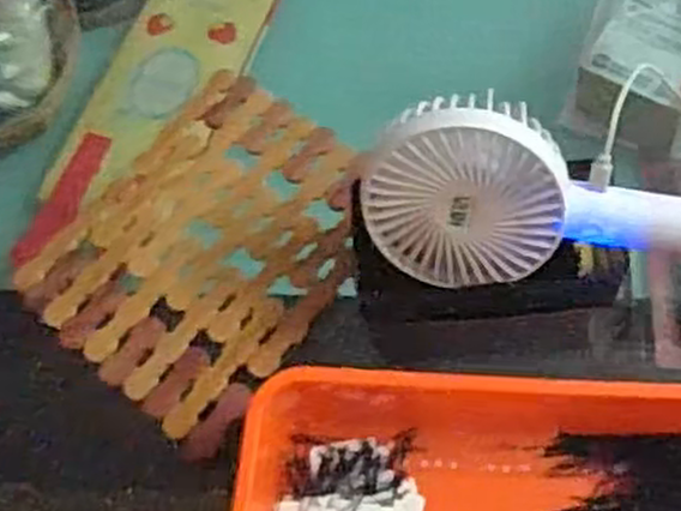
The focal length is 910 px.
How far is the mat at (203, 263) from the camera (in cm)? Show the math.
Edge pixels: (326, 128), (105, 384)
True span ≈ 19.9 cm
Span in pixels = √((326 − 105)² + (384 − 128)²) = 338 px
Distance from the camera = focal length × true span / span in pixels = 910 × 19.9 / 338 = 53.6 cm
